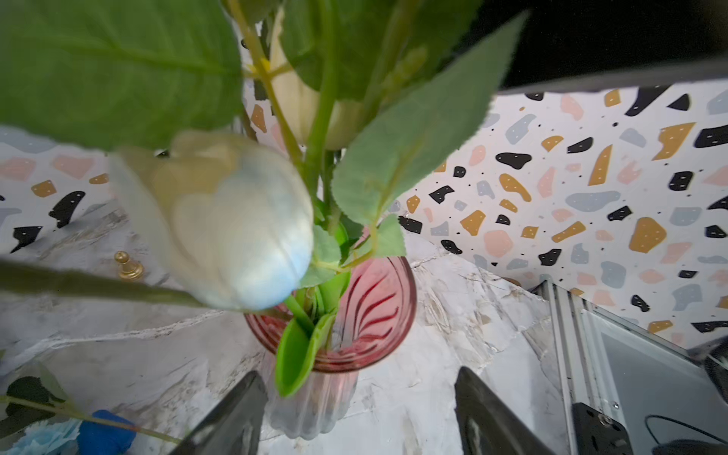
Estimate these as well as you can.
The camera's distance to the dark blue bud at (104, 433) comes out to 21.4 cm.
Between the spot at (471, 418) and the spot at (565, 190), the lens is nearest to the spot at (471, 418).
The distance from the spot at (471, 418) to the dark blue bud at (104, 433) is 30.2 cm.
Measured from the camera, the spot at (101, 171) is 38.1 cm away.
